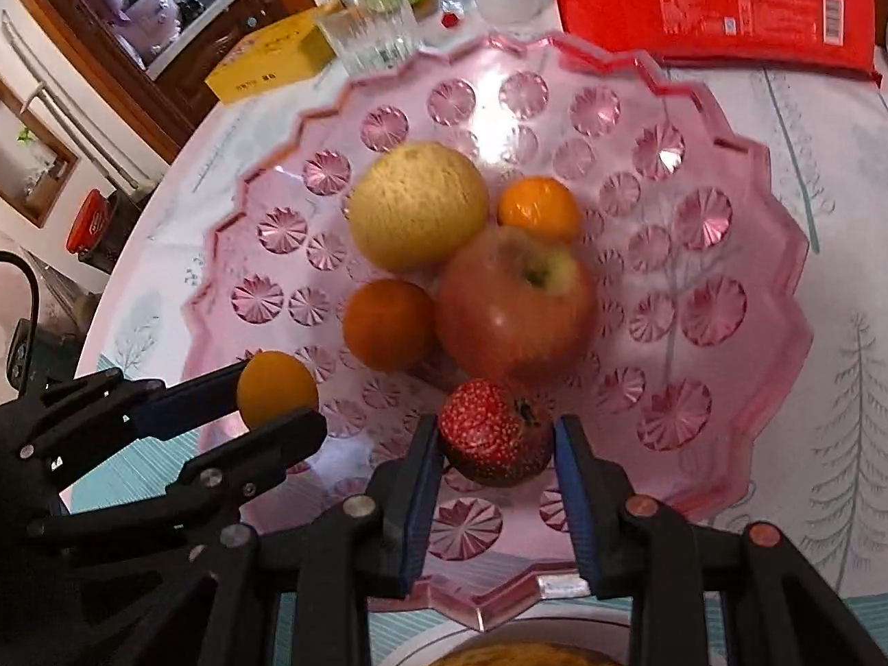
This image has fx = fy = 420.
### To move the white plate located at (428, 645) onto the spot where the strawberry located at (493, 432) is, which way and how far in camera left/right, up/down and forward/back?
right by 32 millimeters; up by 126 millimeters; back by 48 millimeters

### With fingers that open to 10 millimeters, is the strawberry located at (493, 432) narrow enough for the gripper to close around it? Return a boolean.
false

